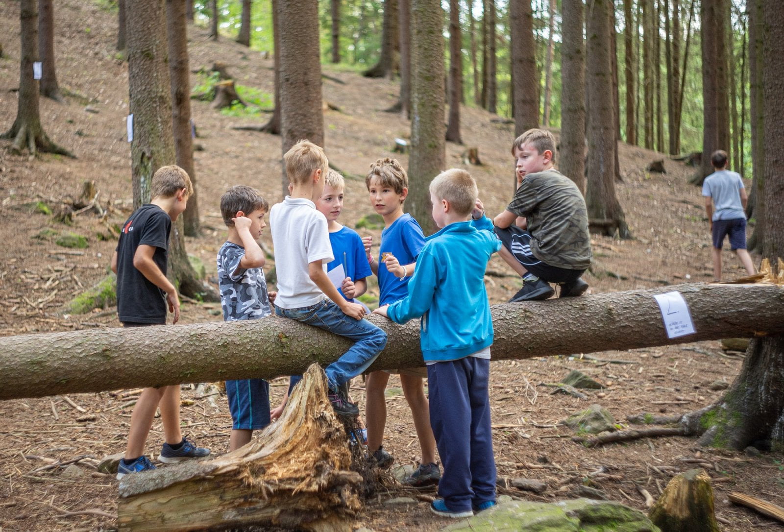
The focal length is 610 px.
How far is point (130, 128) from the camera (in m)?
6.844
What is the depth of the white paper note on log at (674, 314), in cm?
430.9
